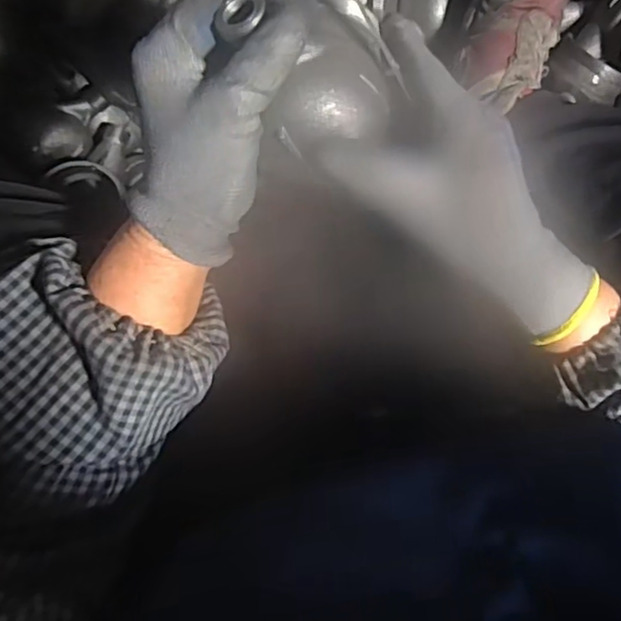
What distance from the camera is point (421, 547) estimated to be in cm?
24.7

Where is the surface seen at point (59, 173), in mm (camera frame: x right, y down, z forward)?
(-225, -133, 613)

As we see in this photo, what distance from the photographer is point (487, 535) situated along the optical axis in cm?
24.3

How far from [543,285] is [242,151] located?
0.16 m

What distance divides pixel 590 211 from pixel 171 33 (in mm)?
313

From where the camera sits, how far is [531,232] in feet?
0.99

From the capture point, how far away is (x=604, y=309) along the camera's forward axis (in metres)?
0.31

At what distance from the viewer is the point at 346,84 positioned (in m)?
0.30

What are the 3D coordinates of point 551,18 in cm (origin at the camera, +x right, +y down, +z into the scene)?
(20.7, -25.0, 48.2)

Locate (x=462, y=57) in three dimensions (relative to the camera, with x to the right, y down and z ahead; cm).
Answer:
(13.4, -22.2, 50.7)

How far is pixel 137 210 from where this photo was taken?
290 millimetres

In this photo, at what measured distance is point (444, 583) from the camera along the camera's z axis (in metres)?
0.23

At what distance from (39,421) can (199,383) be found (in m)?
0.07

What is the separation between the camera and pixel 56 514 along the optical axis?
0.980 ft

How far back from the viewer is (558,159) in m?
0.46
